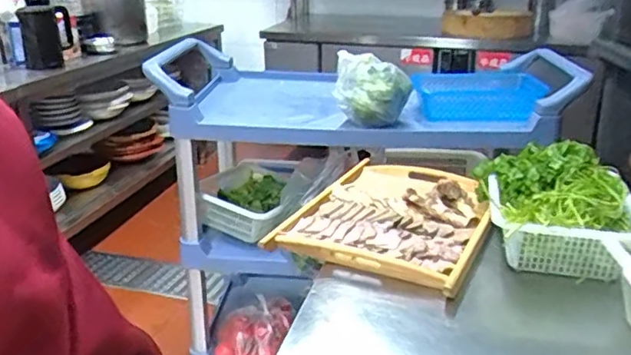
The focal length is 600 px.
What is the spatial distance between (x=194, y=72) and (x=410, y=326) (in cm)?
125.1

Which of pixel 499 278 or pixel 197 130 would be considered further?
pixel 197 130

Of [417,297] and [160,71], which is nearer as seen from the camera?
[417,297]

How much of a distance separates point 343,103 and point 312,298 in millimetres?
715

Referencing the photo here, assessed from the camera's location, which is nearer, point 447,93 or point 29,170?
point 29,170

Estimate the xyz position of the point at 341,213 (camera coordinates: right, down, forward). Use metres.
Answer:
(0.043, 0.061, 1.004)

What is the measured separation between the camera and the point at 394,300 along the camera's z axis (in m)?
0.778

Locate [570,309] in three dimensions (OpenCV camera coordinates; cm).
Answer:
(34.5, 17.8, 80.8)

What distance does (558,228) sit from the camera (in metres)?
0.781

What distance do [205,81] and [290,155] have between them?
328 mm

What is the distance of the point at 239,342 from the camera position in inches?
61.62

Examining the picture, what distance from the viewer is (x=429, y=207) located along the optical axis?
3.340 feet

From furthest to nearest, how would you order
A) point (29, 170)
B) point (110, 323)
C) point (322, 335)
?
1. point (322, 335)
2. point (110, 323)
3. point (29, 170)

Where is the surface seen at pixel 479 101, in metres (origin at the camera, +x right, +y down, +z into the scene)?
(0.406, -0.189, 1.480)

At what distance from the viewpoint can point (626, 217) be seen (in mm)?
802

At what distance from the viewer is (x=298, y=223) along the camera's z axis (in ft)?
3.191

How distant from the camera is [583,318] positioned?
796 millimetres

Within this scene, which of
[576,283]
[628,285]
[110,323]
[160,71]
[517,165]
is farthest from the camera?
[160,71]

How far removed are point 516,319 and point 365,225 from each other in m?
0.267

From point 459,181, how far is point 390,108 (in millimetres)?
362

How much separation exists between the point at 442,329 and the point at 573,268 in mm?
222

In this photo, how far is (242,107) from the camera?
1.693 metres

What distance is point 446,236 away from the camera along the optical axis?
940mm
